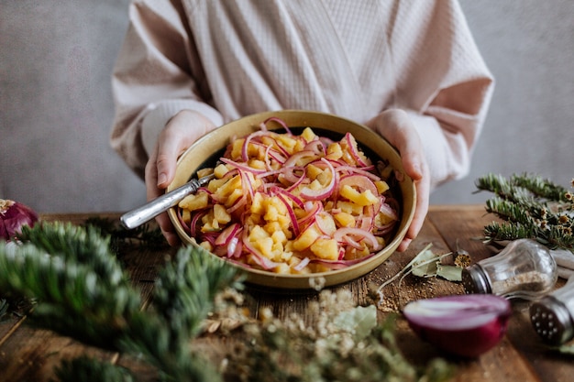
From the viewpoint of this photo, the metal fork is 0.731 m away.
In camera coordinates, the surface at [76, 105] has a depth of 1.186 m.
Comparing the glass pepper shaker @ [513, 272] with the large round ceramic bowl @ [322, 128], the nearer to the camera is the glass pepper shaker.
